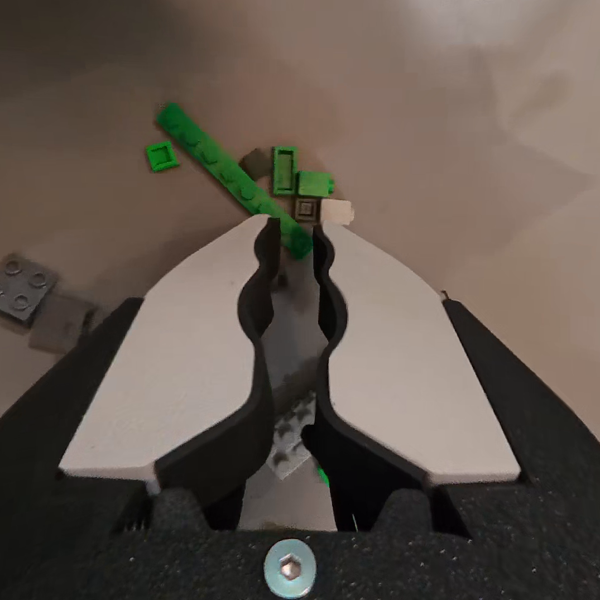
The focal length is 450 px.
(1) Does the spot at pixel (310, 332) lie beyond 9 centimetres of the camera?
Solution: yes
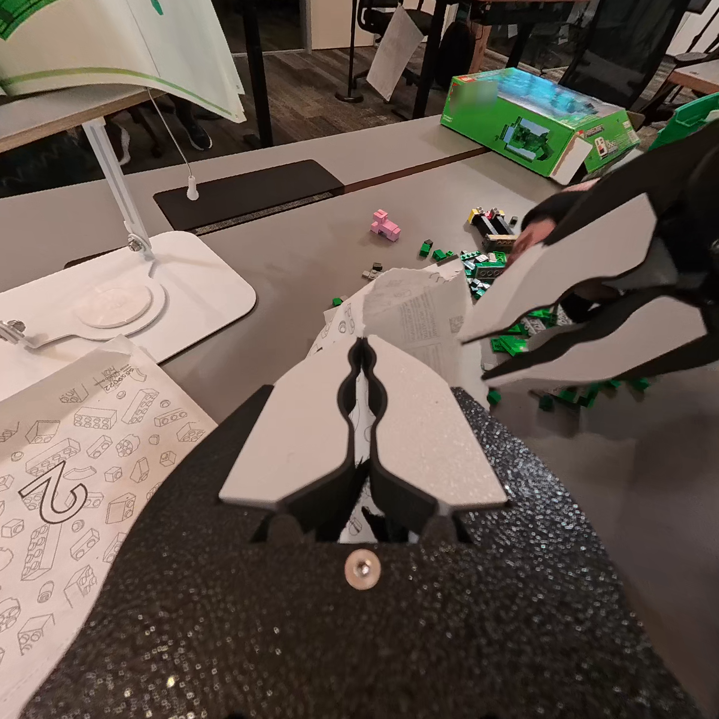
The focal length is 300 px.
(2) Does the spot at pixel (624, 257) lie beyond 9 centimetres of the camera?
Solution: yes
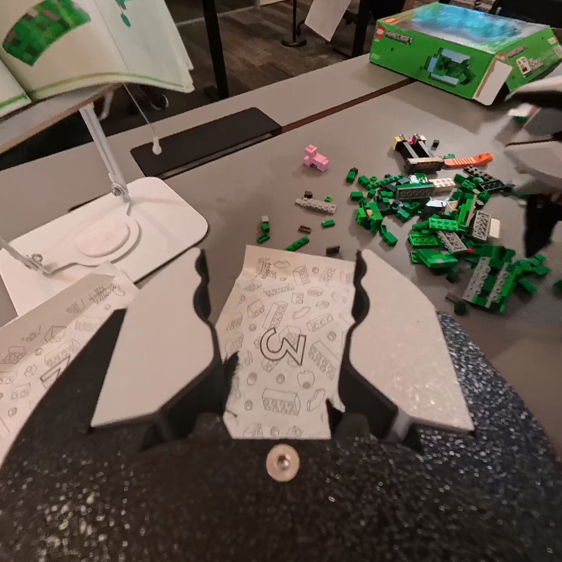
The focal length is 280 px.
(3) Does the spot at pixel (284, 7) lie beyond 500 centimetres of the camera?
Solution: no
